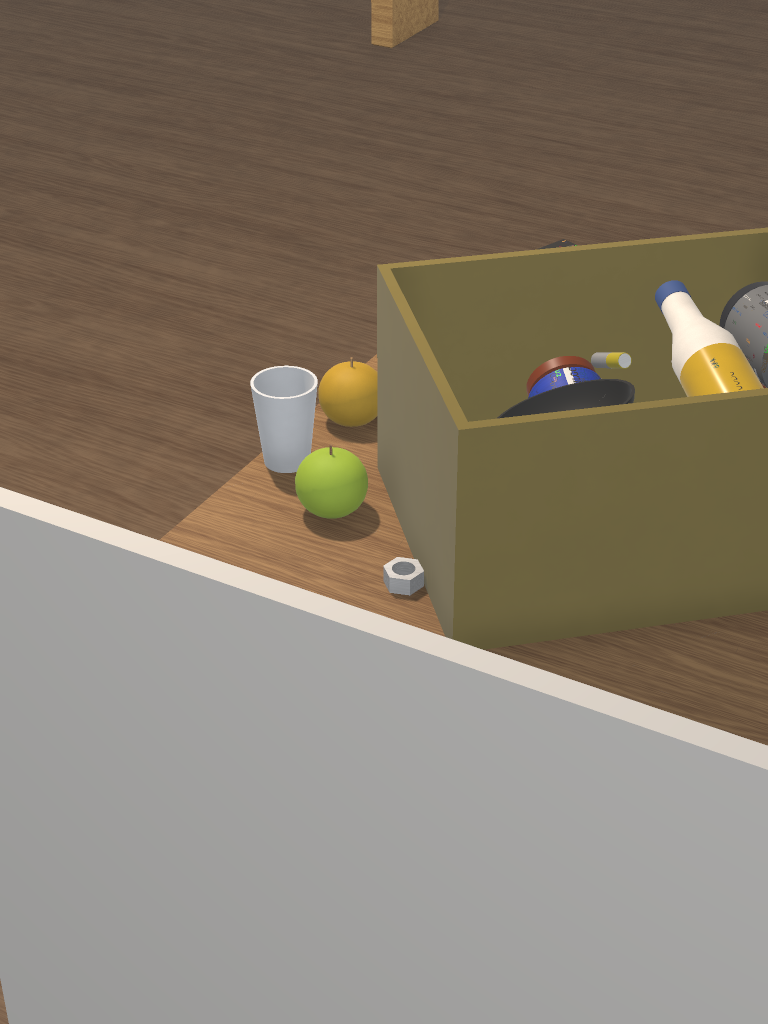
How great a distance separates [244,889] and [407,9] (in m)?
3.72

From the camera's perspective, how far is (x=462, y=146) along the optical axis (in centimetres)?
399.7

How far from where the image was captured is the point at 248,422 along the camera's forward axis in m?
2.93

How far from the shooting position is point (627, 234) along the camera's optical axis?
11.747 ft

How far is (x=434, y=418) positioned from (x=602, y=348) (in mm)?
316

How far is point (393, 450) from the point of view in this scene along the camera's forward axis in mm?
1564

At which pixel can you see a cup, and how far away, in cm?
(285, 415), 160.4 cm

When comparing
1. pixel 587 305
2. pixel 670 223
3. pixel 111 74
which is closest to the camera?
pixel 587 305

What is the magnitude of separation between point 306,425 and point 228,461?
1215 mm

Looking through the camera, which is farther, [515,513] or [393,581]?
[393,581]

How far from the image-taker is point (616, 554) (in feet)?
4.57

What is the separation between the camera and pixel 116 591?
1180mm

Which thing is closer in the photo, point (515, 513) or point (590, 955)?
point (590, 955)

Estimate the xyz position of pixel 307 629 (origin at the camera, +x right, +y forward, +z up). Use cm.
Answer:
(-5.0, 110.2, -7.7)

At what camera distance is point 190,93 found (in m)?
4.30

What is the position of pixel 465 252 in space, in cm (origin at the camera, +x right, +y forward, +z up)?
(17.0, 350.7, 54.3)

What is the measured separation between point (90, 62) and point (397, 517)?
325.7 centimetres

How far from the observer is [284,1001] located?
1.33 meters
